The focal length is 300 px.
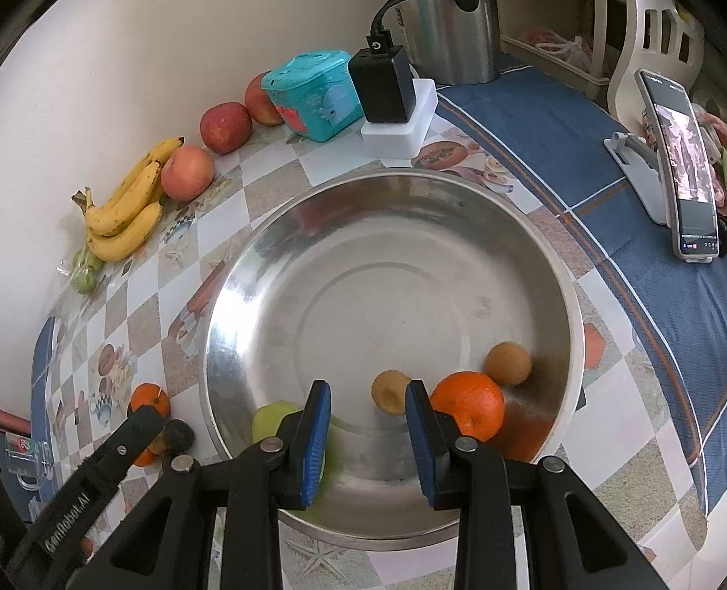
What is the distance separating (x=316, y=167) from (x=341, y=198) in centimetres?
8.7

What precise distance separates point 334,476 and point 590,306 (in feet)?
0.63

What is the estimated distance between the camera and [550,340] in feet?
0.45

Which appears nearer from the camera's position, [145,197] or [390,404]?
[390,404]

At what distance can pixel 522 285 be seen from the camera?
159 millimetres

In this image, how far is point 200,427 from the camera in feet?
0.62

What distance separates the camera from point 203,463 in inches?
6.98

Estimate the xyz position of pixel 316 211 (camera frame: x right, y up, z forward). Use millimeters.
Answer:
(-35, 61, 210)

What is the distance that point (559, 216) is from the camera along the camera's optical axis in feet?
0.59

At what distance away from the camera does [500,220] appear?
0.16m

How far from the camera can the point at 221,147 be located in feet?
1.05

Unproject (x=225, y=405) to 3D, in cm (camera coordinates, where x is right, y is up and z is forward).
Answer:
(-9.0, -7.0, 16.7)

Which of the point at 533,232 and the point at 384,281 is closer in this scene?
the point at 533,232

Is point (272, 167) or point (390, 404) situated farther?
point (272, 167)

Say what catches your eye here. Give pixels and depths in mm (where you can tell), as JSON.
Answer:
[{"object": "stand", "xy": [637, 180]}, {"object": "green fruit", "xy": [275, 416]}, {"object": "charger block", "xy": [386, 86], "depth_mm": 187}, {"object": "steel bowl", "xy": [318, 251], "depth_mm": 218}]

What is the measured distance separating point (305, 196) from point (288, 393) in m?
0.14

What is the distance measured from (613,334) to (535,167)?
0.490 feet

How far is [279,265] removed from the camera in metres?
0.21
